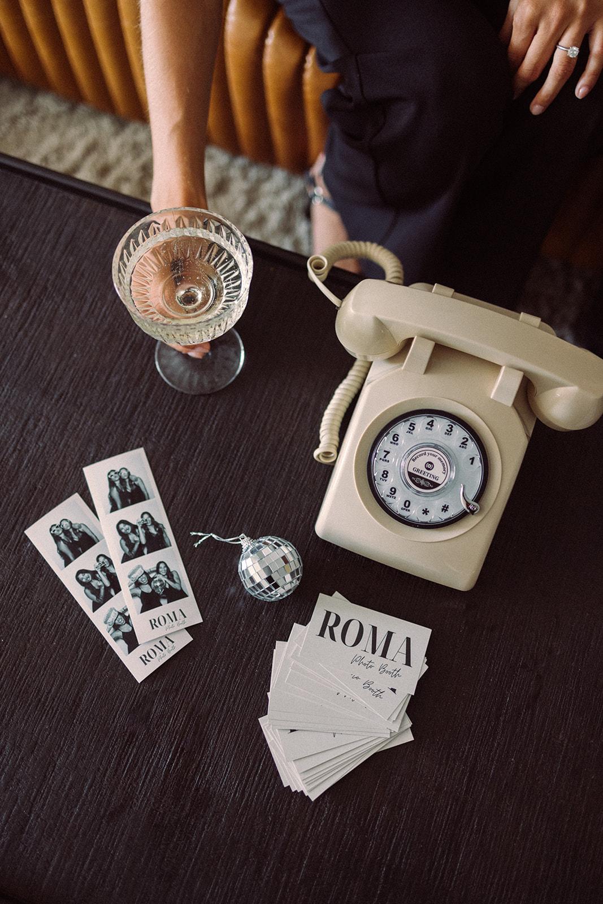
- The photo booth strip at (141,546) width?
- ~4.6 cm
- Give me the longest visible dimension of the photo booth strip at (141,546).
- ~13.8 cm
